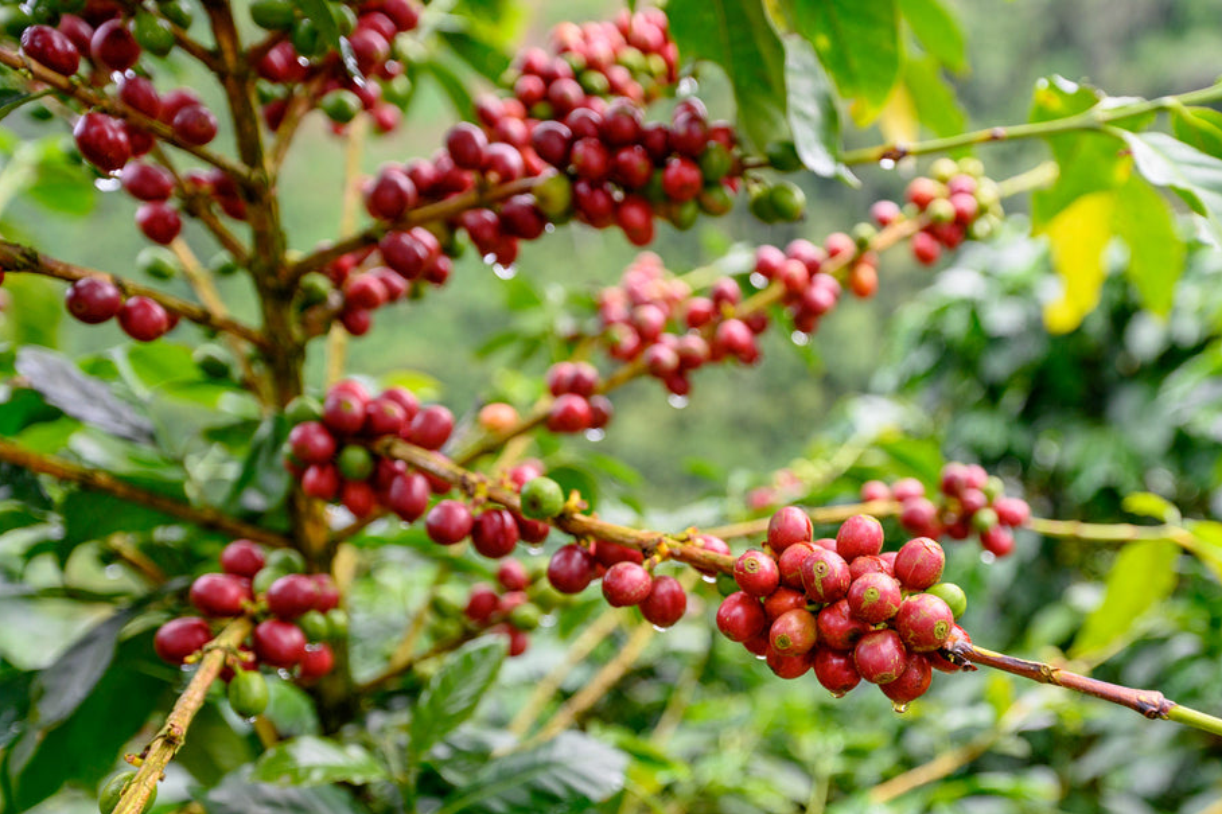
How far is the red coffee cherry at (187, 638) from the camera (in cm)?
34.8
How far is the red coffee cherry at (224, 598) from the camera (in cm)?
34.8
